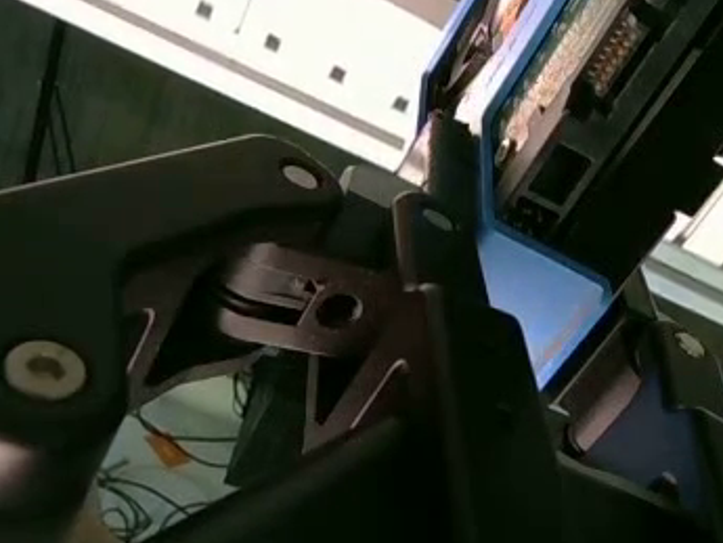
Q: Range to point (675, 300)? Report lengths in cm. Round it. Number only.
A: 53
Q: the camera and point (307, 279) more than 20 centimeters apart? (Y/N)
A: N
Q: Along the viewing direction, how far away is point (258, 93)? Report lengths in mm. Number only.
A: 486
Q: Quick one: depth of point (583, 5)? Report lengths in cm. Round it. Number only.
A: 14
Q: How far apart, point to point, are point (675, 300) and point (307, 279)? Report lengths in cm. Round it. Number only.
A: 47
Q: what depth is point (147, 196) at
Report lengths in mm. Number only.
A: 98
